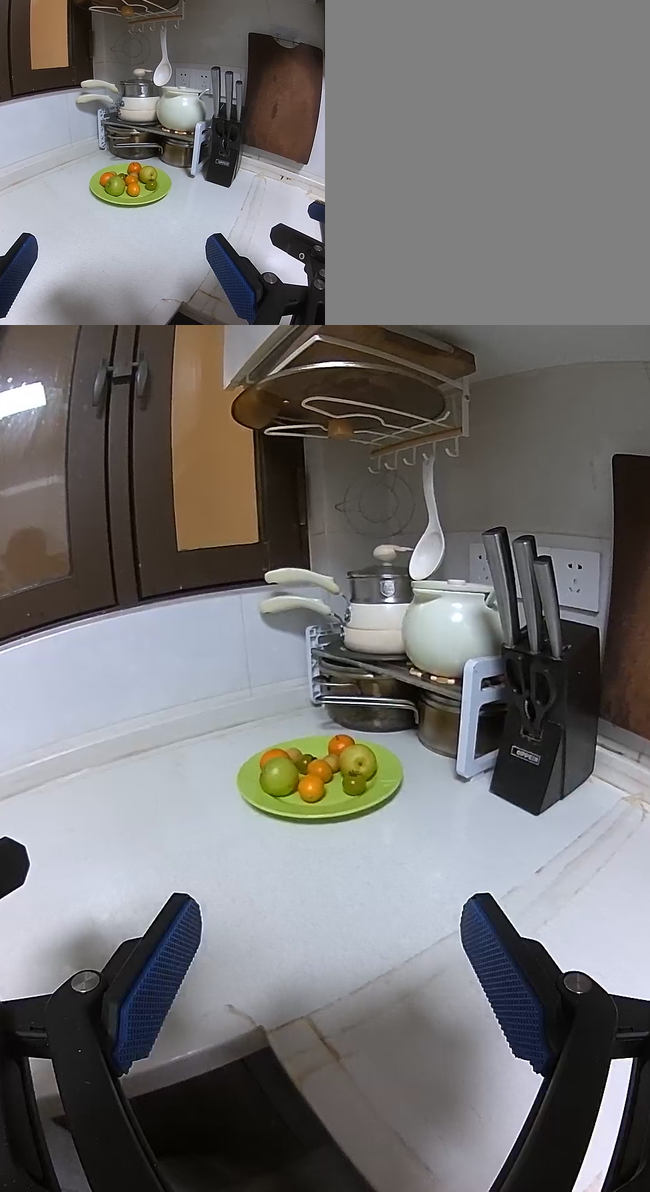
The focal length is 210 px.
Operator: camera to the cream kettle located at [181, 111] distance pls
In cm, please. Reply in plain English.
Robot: About 57.5cm.
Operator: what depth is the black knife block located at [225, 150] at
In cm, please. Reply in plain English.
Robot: 56.7cm from the camera.
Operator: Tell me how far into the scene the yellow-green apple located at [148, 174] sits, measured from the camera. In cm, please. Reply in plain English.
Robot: Roughly 54.7cm from the viewpoint.
